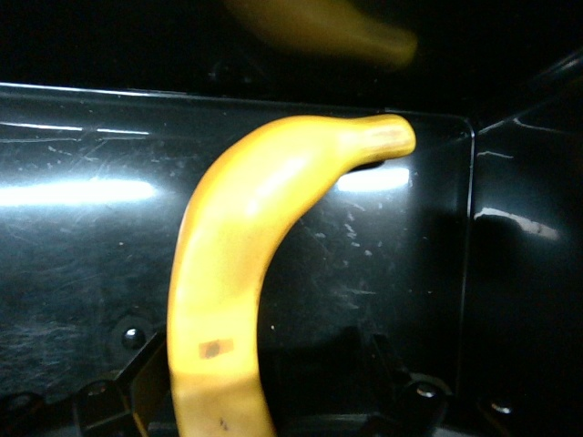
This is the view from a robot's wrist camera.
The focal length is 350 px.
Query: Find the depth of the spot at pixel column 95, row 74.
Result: 5.6 in
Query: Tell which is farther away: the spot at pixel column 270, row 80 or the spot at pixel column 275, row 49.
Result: The spot at pixel column 270, row 80
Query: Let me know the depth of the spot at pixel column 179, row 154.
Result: 6.1 in
